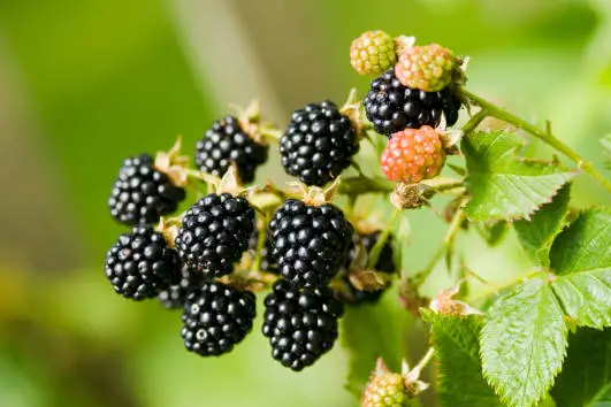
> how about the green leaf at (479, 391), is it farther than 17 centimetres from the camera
yes
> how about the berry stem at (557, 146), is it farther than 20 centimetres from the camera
yes
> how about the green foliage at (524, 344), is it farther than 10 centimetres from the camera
yes
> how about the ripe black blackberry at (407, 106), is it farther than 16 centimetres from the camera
yes
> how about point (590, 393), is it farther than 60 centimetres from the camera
no
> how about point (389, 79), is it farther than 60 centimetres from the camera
no
